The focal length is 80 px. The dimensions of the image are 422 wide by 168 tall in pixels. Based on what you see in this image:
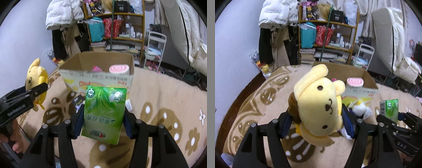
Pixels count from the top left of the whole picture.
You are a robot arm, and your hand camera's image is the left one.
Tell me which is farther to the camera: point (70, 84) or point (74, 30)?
point (74, 30)

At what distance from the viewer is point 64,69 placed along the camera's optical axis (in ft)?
0.902

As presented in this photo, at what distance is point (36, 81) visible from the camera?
12.1cm

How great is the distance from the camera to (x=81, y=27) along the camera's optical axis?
0.906m

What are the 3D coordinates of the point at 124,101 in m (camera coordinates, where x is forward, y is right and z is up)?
(0.091, 0.025, -0.018)

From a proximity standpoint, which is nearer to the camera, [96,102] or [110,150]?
[96,102]

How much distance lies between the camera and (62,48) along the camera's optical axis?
887 millimetres

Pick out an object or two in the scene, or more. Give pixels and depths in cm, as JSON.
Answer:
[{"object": "green plastic-wrapped tissue pack", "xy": [105, 113], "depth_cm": 9.1}]

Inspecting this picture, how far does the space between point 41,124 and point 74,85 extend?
0.225 m

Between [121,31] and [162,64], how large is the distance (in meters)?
0.828

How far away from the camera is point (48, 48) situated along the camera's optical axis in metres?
0.908

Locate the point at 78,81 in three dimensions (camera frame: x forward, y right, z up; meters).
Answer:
(0.255, -0.080, 0.013)

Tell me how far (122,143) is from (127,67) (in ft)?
0.874

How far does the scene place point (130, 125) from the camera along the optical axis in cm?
7.1

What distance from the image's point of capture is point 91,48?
3.344 feet

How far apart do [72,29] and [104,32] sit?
428 mm

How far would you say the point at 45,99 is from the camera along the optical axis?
0.307m

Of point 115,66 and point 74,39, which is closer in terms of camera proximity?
point 115,66
